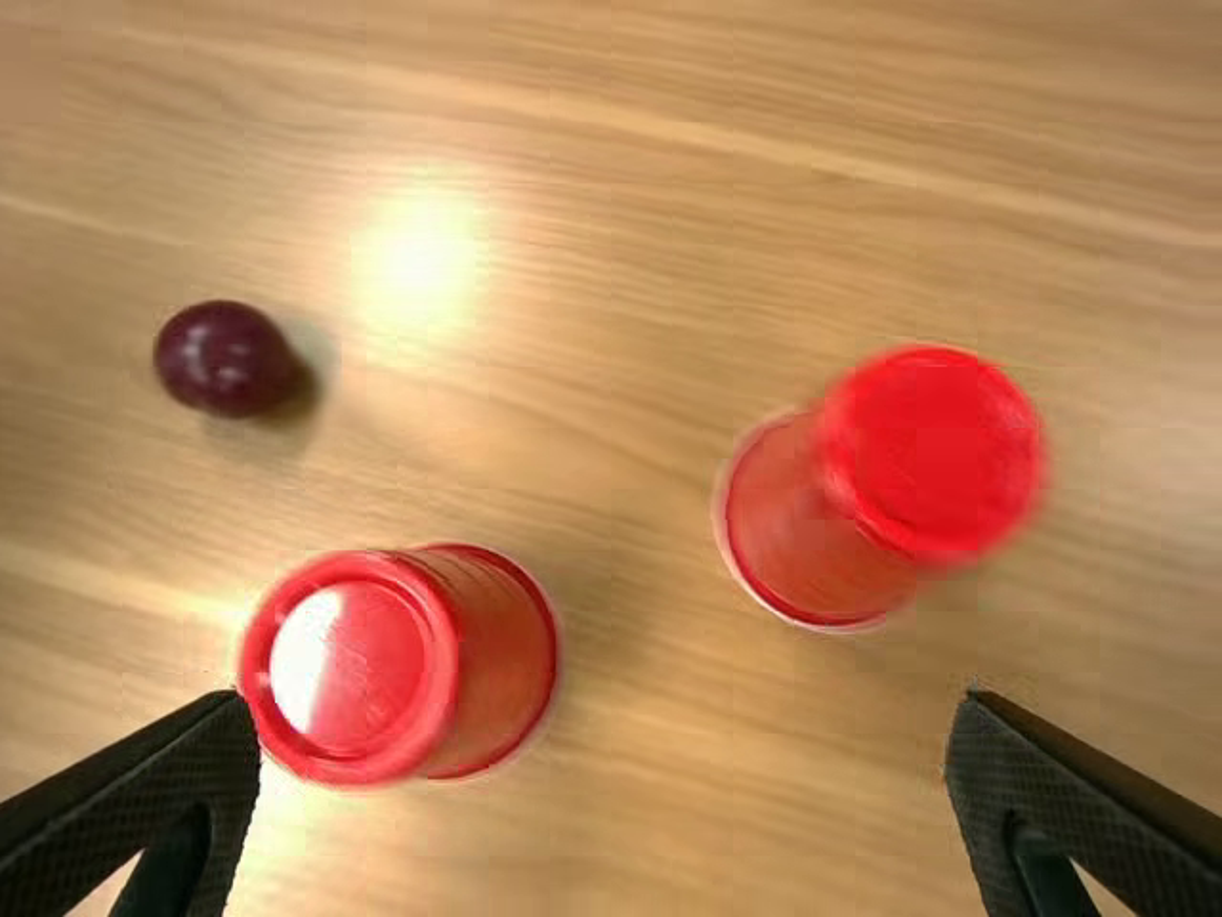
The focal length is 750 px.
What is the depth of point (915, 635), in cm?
30.6
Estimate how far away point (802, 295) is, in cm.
34.2
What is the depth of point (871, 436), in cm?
20.8
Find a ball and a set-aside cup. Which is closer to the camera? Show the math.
Ball: pixel (226, 356), depth: about 30.1 cm
Set-aside cup: pixel (392, 660), depth: about 19.8 cm
Compare the depths: 19.8 < 30.1
Answer: set-aside cup
